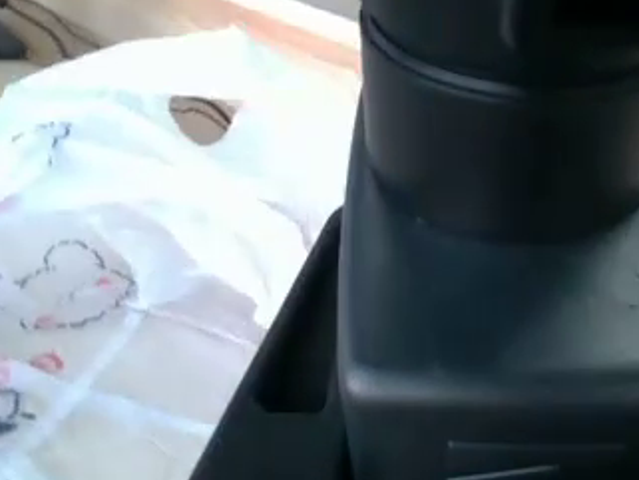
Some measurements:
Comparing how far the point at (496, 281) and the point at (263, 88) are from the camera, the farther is the point at (263, 88).
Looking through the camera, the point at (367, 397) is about 6.5 cm away.
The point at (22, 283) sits 43.2 cm from the camera.
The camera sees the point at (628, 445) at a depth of 6.4 cm.
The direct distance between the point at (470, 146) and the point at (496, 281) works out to 1.5 cm.
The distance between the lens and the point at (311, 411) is 8.5 cm.
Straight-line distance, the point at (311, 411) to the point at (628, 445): 3.9 cm.
